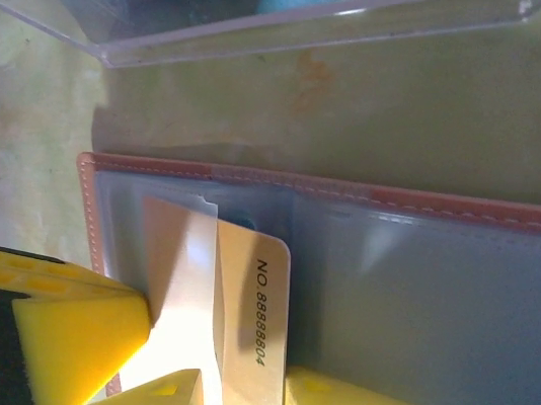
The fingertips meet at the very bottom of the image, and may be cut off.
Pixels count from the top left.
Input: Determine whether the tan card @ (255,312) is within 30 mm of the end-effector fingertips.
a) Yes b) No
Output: a)
